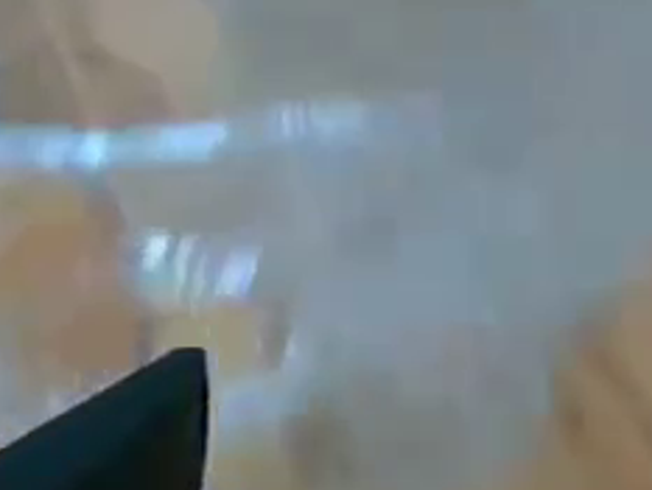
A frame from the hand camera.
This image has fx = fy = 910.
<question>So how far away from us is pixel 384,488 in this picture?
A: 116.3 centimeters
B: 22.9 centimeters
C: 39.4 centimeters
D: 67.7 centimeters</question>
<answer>B: 22.9 centimeters</answer>
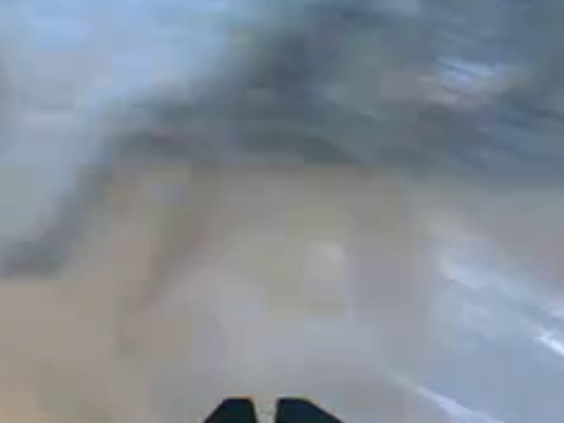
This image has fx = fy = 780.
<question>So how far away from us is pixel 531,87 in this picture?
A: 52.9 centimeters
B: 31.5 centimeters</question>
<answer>A: 52.9 centimeters</answer>
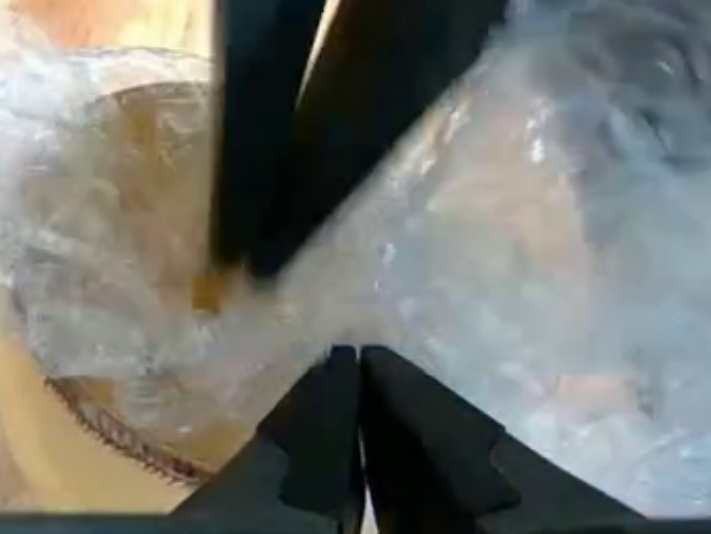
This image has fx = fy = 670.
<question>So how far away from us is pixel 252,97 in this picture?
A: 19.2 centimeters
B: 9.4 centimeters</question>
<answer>B: 9.4 centimeters</answer>
